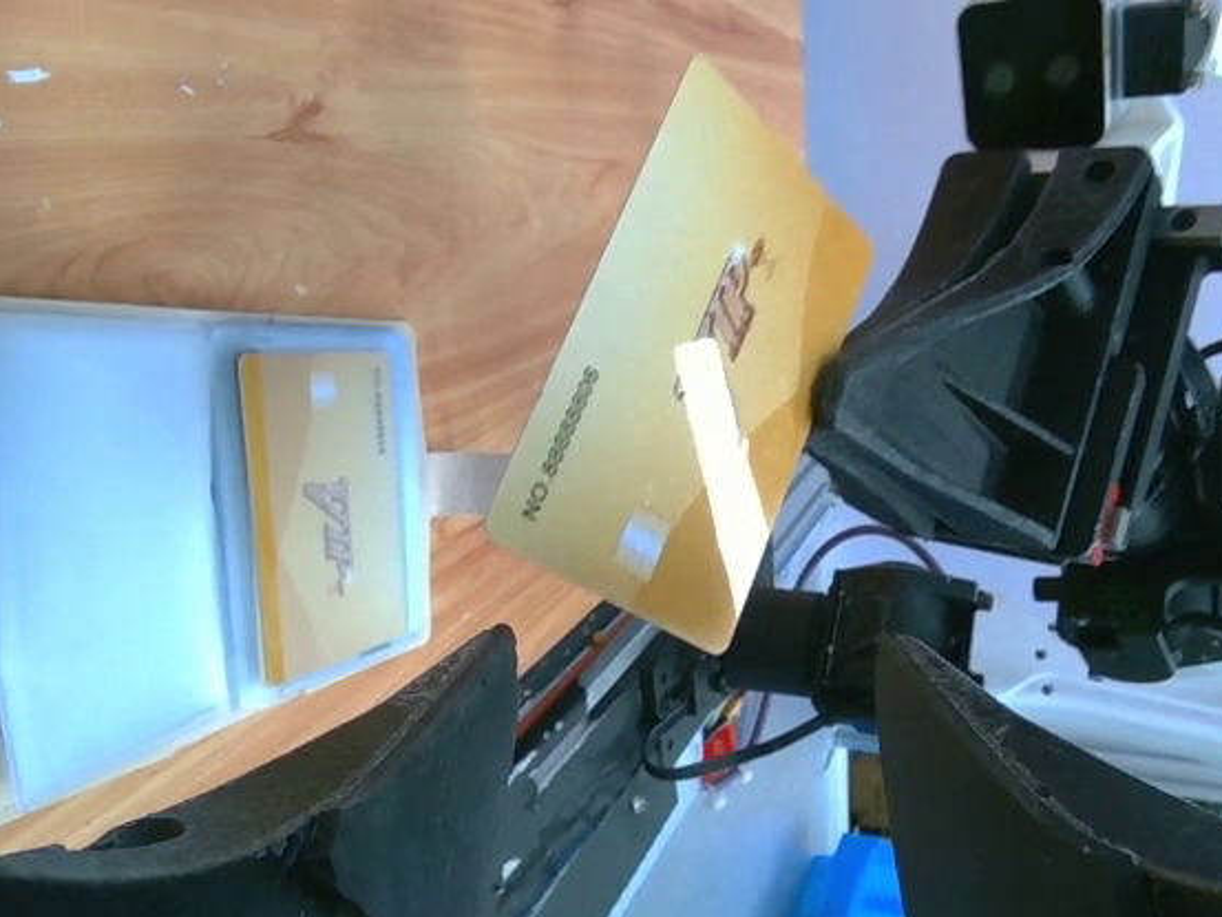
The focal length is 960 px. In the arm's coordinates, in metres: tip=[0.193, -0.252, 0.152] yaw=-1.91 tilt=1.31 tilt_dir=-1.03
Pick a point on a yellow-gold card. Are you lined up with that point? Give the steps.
Yellow-gold card: at (736, 259)
Spot straight below the gripper: (110, 601)
Offset right in the image ≈ 0.015 m
Offset up in the image ≈ 0.064 m
Image right, in the arm's axes = (cos(yaw), sin(yaw)) = (cos(-1.91), sin(-1.91)) = (-0.333, -0.943)
Image up, in the arm's axes = (-sin(yaw), cos(yaw)) = (0.943, -0.333)
Move = offset right × image right + offset up × image up = 0.015 × (-0.333, -0.943) + 0.064 × (0.943, -0.333) = (0.055, -0.035) m
Goal = tip + move = (0.193, -0.252) + (0.055, -0.035) = (0.248, -0.287) m
Distance to move = √(0.055² + (-0.035)²) = 0.065 m
Lined up (within 0.02 m)? 0.065 ≥ 0.02, so no
